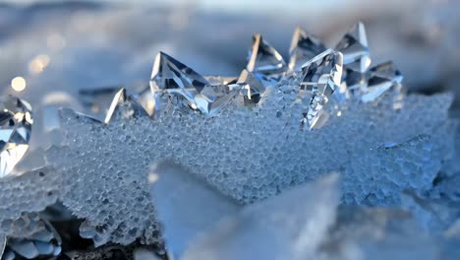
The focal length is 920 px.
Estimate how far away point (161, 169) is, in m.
0.202
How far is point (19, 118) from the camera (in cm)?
22.8
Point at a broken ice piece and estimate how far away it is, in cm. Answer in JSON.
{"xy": [320, 85], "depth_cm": 23.4}
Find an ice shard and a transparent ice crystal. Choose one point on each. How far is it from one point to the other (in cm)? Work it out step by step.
Ice shard: pixel (185, 87), depth ~ 23.2 cm
Transparent ice crystal: pixel (303, 48), depth ~ 26.7 cm
Difference in the image plane ~ 3.5 cm
Depth difference = 26.7 - 23.2 = 3.5 cm
Straight-line distance = sqrt(difference in the image plane**2 + depth difference**2) = sqrt(3.5**2 + 3.5**2) = 4.9 cm
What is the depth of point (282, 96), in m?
0.234
